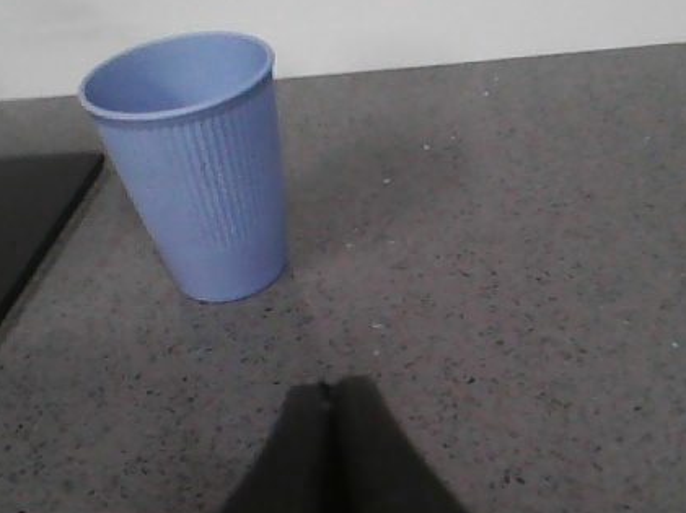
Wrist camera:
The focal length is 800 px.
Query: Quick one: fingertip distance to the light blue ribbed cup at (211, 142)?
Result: Straight-line range from the fingertips to the light blue ribbed cup at (211, 142): 0.209 m.
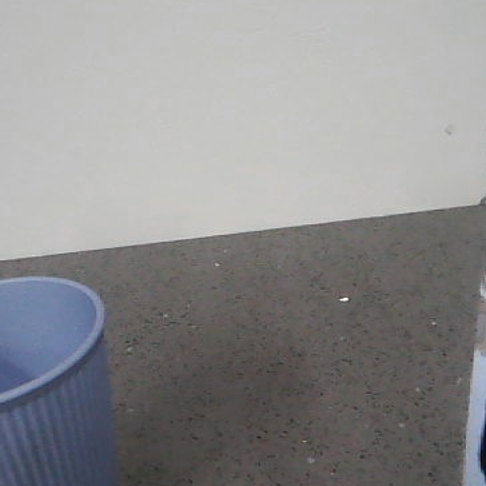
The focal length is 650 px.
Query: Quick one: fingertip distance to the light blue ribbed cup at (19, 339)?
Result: Straight-line range from the fingertips to the light blue ribbed cup at (19, 339): 0.189 m.
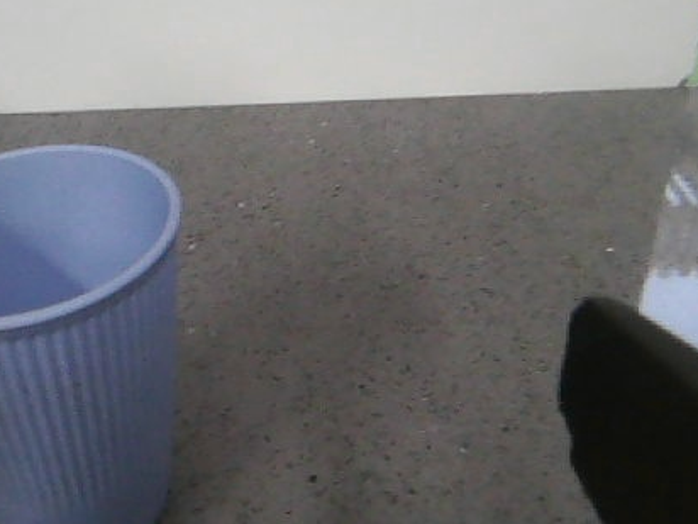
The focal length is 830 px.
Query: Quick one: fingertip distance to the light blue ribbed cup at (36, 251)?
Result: Straight-line range from the fingertips to the light blue ribbed cup at (36, 251): 0.170 m.
